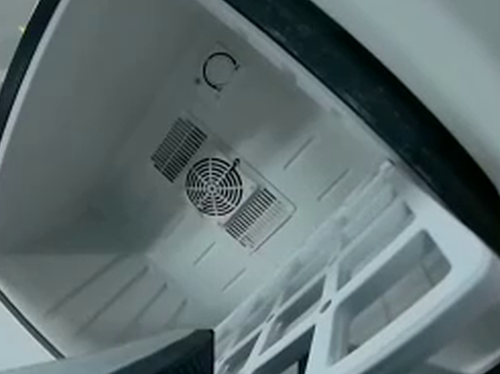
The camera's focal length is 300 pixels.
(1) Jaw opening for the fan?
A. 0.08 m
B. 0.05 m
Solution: A.
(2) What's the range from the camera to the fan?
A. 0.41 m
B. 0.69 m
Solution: A.
